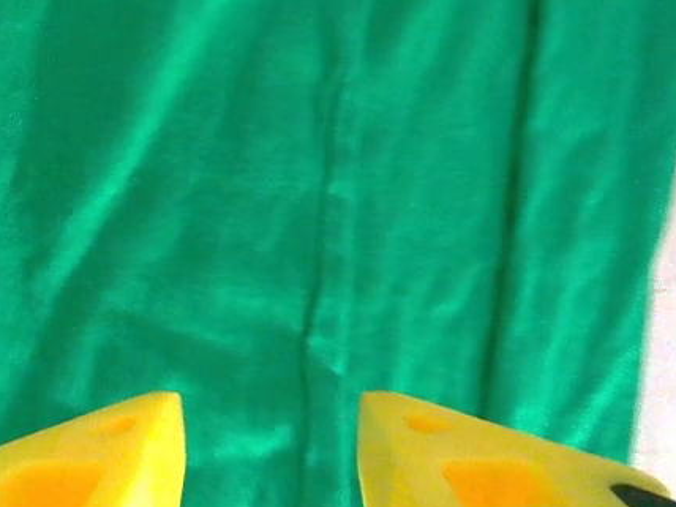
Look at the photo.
### From the jaws, how far left or right is the green t-shirt at (322, 125) (centimeters)?
right by 1.5 centimeters

### Give the vertical distance between the gripper's pointing direction and the green t-shirt at (322, 125) in the hand-mounted camera view. In centimeters, please.
up by 1.3 centimeters

### how far is the green t-shirt at (322, 125) in front of gripper along the direction its pointing
In centimeters, please.
9.3 centimeters

